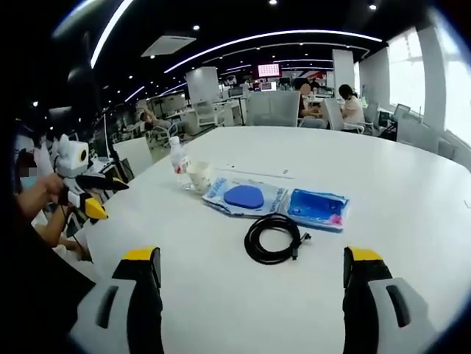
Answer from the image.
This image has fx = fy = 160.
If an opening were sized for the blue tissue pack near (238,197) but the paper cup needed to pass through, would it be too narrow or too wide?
too wide
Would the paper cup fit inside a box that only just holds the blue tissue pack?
yes
